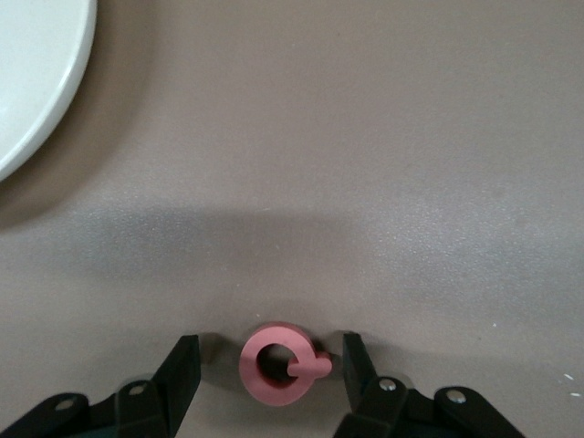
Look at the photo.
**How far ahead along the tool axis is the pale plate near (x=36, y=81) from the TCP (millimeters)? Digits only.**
8

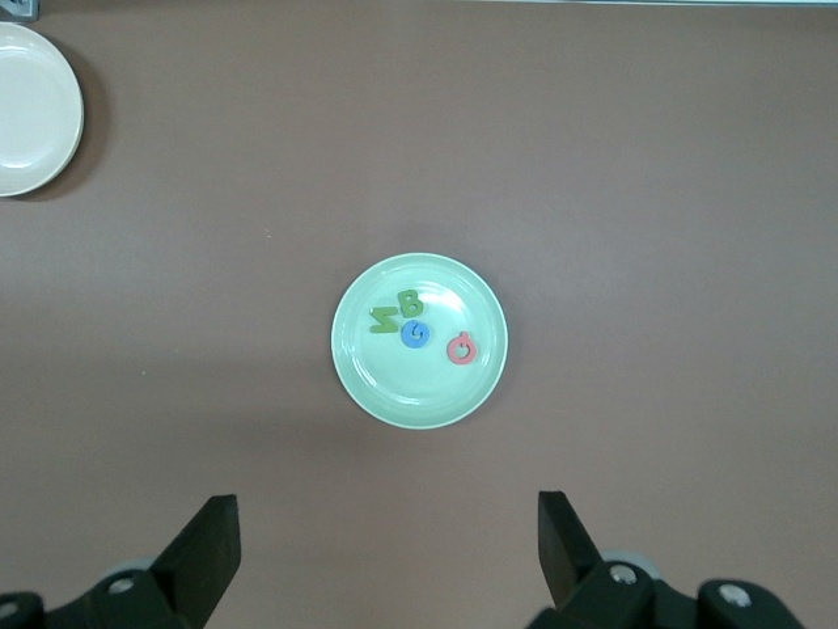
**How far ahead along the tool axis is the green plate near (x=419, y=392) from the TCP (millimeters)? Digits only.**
418

